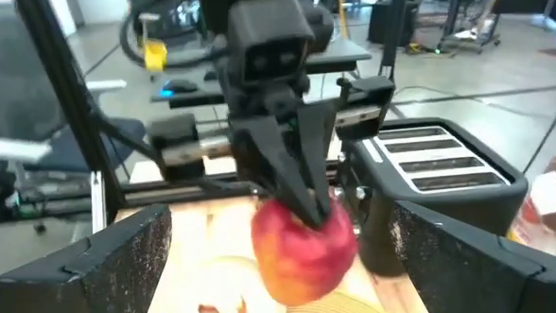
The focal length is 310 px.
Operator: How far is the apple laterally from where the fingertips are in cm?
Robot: right: 2.1
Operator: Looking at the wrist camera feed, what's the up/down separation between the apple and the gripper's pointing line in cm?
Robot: down: 6.1
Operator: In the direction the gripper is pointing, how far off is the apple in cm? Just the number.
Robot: 6.2
